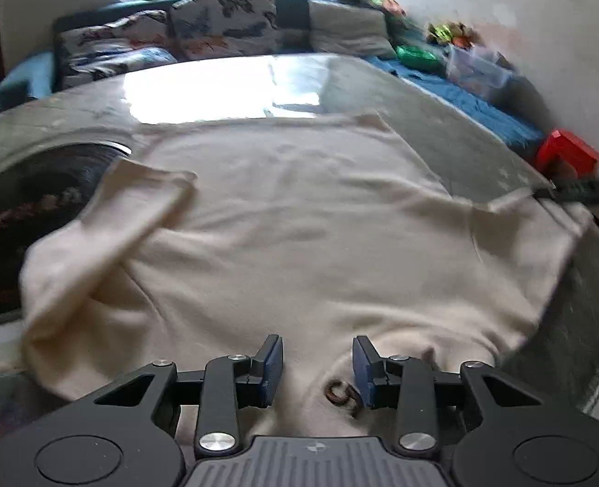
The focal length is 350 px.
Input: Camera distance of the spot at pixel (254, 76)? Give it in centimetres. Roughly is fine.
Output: 49
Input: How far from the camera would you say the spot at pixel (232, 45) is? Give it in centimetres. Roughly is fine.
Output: 170
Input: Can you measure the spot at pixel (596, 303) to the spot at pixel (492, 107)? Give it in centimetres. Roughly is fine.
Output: 183
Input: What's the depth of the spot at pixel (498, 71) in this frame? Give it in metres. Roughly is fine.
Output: 1.55
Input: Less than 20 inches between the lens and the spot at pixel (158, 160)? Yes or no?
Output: yes
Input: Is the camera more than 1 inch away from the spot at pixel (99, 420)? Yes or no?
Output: yes
